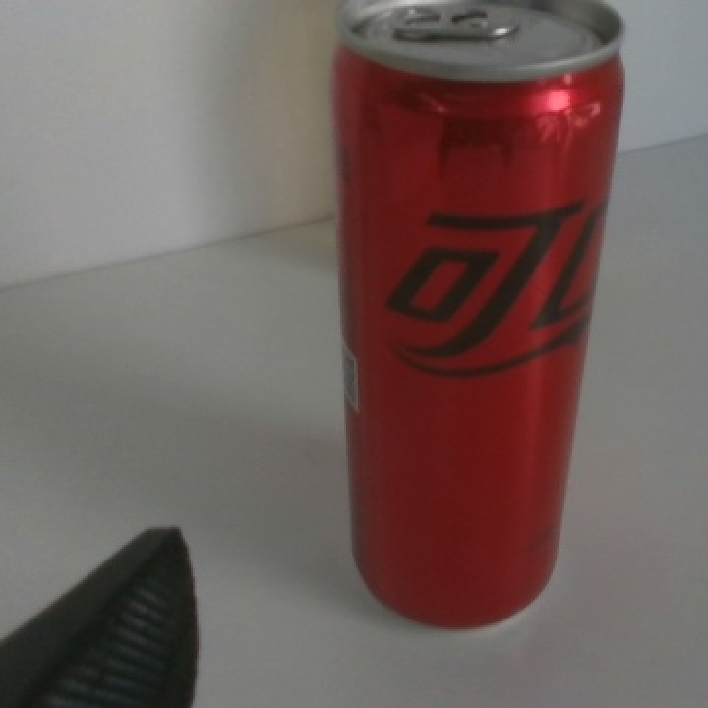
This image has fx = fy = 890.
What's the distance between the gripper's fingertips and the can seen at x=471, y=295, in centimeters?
7.0
